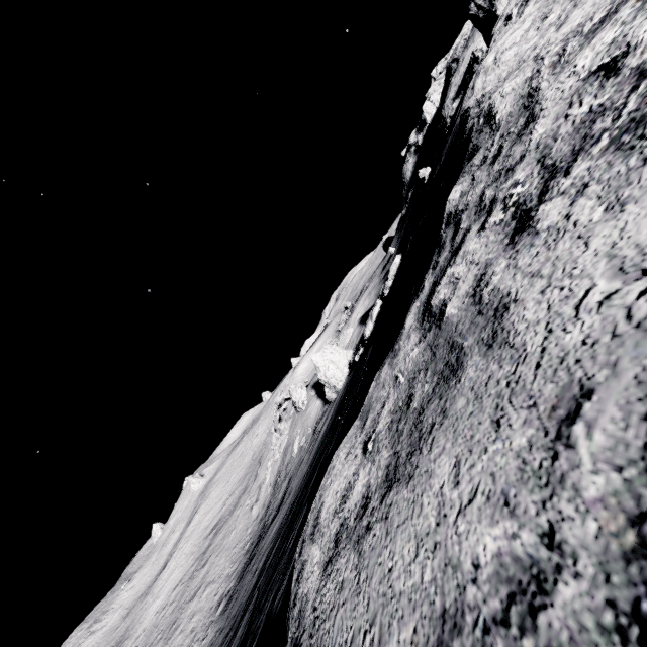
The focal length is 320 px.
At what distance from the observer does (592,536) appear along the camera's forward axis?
1.02 m

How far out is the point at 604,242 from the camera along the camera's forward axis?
60.1 inches

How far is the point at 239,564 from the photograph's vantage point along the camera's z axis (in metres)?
24.2

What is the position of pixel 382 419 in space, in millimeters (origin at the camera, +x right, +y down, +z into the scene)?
(562, 908, 3076)

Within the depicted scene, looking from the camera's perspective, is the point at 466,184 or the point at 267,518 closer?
the point at 466,184

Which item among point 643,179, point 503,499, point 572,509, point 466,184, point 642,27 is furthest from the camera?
point 466,184

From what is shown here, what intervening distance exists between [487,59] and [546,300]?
4765 mm

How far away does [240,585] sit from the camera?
20078mm

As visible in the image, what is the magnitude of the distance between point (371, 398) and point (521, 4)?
5.65 meters

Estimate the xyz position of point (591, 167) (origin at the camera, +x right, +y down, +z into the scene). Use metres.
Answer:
(1.54, -0.90, 1.86)

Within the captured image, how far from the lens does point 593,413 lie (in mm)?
1172

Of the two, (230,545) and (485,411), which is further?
(230,545)

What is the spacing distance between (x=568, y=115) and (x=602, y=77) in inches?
9.7

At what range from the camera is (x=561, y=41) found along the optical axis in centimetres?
297

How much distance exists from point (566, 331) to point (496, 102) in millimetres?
3389

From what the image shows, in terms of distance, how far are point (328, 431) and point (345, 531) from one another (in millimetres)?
13204

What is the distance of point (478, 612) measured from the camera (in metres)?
1.19

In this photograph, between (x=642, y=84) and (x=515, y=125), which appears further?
(x=515, y=125)

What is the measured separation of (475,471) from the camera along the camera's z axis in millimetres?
1577

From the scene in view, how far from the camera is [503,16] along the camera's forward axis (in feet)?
15.4

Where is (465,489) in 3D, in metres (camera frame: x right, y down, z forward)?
(0.69, 0.81, 1.58)

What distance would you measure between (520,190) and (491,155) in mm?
1189

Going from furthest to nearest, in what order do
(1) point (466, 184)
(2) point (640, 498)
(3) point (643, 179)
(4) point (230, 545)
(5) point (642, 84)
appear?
(4) point (230, 545) > (1) point (466, 184) > (5) point (642, 84) > (3) point (643, 179) > (2) point (640, 498)
